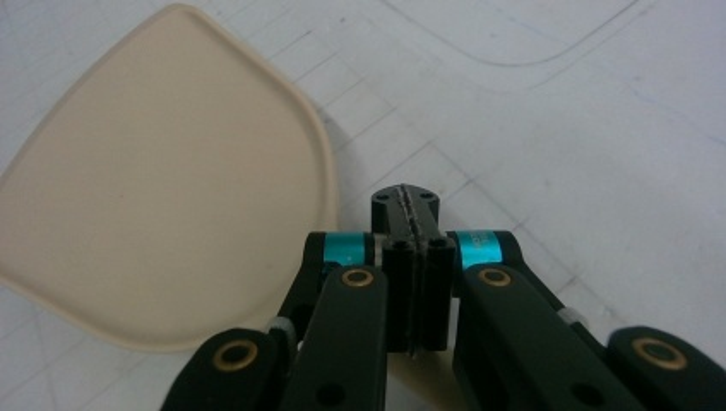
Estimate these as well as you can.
How far is the point at (x=557, y=53) located from the blade at (x=161, y=180)? Use metres. Roughly is fine. 0.14 m
How far is the point at (x=692, y=201) located from the point at (x=656, y=74)? Use metres. Roughly is fine. 0.04 m
How far is the point at (x=716, y=165) located from the point at (x=172, y=278)? Use metres. Roughly is fine. 0.15 m
Depth to the blade at (x=161, y=180), please. Use metres. Roughly is fine. 0.13 m
From the camera, how far is the point at (x=656, y=74)? Use metres. Roughly is fine. 0.12 m
Tell me the distance from the viewpoint to the point at (x=557, y=53). Use metres. Roughly is fine. 0.13 m
